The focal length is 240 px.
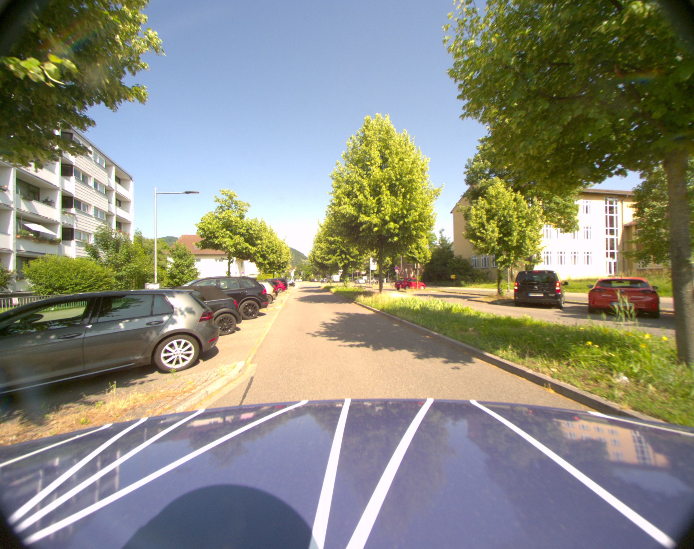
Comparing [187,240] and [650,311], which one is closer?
[650,311]

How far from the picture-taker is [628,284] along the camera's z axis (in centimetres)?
877

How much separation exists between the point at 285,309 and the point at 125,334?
9.33 metres

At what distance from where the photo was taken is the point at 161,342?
13.1ft

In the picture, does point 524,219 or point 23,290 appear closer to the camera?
point 524,219

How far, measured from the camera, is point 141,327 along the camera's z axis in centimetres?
392

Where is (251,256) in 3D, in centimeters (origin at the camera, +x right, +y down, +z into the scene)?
(-488, -102, 1225)

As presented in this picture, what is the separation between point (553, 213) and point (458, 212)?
17158 millimetres

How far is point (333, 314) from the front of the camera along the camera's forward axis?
34.8 ft

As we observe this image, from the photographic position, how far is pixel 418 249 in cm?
2478

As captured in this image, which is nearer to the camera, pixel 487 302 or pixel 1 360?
pixel 1 360

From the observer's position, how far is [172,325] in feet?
13.7

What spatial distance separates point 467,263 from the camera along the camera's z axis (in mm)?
32931

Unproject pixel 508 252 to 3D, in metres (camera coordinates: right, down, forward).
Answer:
(10.40, -1.60, 15.83)

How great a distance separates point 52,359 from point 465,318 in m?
8.71

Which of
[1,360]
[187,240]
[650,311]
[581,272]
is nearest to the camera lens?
[1,360]

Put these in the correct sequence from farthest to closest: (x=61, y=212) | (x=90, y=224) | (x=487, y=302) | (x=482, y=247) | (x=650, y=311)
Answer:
(x=90, y=224) > (x=61, y=212) > (x=482, y=247) > (x=487, y=302) > (x=650, y=311)

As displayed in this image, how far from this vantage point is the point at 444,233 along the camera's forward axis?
49839 millimetres

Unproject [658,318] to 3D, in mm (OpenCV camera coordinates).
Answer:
(11785, 1556, 9252)

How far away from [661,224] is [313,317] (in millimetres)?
33026

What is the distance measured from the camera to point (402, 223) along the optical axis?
11.2 meters

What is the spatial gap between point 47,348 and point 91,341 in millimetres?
399

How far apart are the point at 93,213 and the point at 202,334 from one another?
1128 inches
